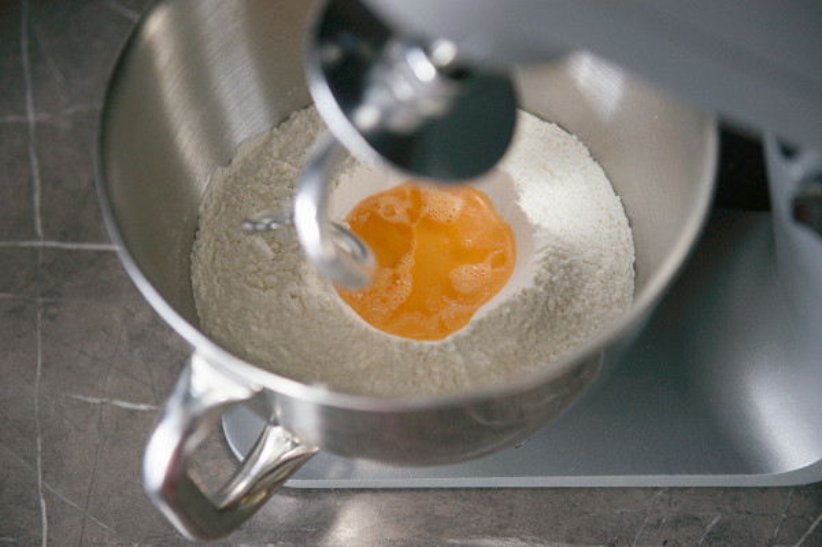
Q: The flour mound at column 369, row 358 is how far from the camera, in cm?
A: Roughly 44 centimetres.
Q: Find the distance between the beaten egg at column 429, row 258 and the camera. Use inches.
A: It's 19 inches away.
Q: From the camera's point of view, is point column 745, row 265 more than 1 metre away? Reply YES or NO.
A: NO.
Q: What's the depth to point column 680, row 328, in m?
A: Close to 0.47 metres.
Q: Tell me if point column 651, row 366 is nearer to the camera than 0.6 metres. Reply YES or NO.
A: YES.
